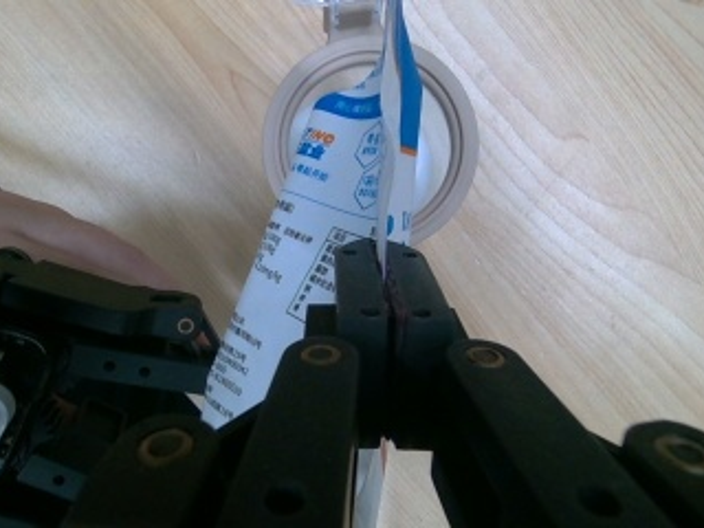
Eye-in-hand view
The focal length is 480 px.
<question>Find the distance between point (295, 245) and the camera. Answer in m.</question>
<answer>0.141 meters</answer>
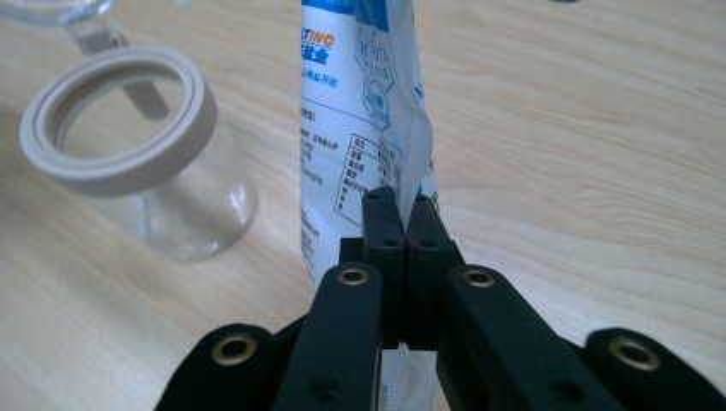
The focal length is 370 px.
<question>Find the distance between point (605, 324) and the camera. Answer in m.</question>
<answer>0.199 meters</answer>
